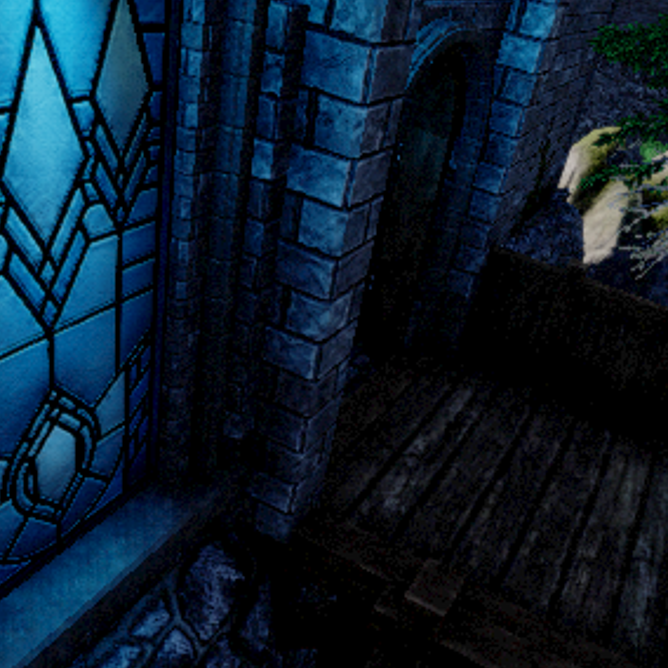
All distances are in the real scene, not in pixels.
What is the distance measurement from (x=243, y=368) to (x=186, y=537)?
0.94 meters

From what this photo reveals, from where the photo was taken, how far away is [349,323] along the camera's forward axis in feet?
13.7

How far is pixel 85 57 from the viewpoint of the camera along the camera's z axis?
2576 millimetres

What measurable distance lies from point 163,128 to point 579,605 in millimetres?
3672

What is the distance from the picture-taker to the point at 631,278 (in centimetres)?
1220

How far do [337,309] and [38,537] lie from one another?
69.0 inches

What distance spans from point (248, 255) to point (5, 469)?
147 centimetres

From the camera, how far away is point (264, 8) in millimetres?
3204

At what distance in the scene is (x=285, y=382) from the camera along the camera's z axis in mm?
4134

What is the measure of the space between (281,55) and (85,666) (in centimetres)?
304

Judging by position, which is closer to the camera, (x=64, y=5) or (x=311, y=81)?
(x=64, y=5)

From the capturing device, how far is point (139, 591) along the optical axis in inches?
161

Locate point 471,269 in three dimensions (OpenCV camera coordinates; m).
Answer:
(1.24, -0.55, 6.62)

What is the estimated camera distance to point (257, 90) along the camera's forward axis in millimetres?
3370

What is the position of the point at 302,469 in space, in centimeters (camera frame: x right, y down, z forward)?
(-17, 80, 437)

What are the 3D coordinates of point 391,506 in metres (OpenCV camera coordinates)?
(0.41, 1.21, 5.09)

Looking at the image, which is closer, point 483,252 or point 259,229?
point 259,229

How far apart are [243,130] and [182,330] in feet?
3.09

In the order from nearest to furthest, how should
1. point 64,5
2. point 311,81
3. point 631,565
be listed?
point 64,5 → point 311,81 → point 631,565

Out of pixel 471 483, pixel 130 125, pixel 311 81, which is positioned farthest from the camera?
pixel 471 483

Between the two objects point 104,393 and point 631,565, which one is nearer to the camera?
point 104,393

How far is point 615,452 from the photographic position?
6.11 meters

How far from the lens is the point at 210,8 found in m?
2.90
